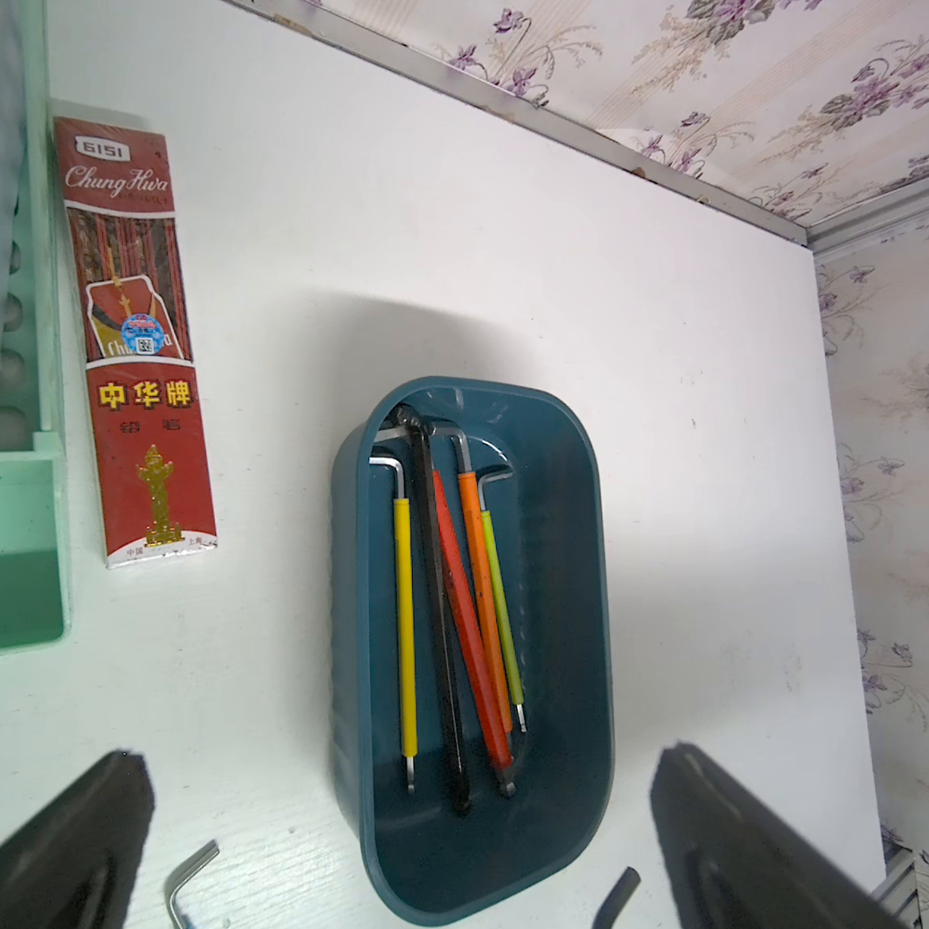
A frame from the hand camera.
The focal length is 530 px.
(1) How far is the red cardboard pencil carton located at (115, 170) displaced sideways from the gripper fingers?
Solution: 13.7 centimetres left.
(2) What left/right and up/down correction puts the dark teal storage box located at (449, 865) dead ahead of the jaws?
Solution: 2.3 centimetres right / 21.0 centimetres down.
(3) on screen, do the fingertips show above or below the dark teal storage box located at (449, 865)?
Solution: Above.
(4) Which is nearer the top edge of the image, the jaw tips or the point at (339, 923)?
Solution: The jaw tips.
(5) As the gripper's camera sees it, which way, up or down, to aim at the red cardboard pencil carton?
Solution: Up.
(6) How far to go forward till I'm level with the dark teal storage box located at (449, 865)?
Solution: 9.9 centimetres.
